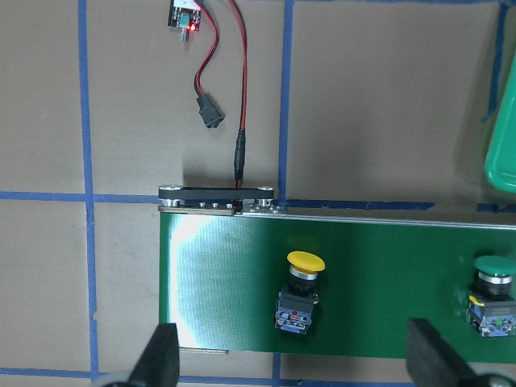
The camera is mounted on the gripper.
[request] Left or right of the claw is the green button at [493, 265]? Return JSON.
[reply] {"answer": "right"}
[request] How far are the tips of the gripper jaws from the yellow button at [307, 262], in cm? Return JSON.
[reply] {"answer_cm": 22}
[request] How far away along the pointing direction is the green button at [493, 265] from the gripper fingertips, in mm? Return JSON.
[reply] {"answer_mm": 213}
